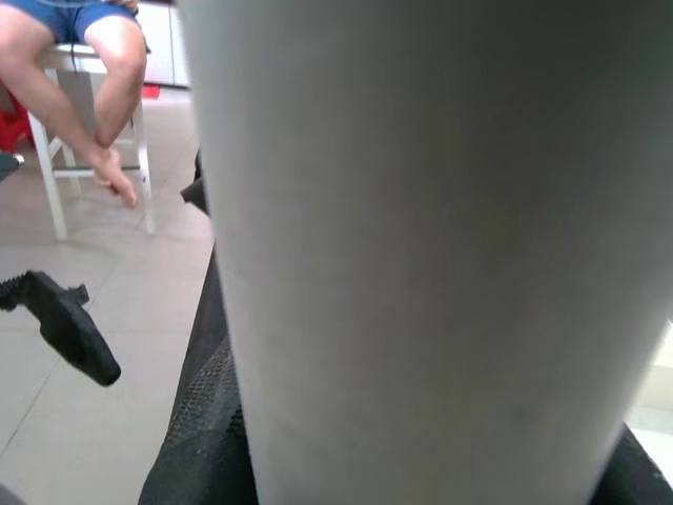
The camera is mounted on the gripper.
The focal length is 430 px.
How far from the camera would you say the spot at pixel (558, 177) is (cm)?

approximately 4.2 centimeters

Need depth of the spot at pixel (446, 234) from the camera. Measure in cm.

approximately 4.5 centimeters

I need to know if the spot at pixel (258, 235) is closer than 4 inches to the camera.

yes

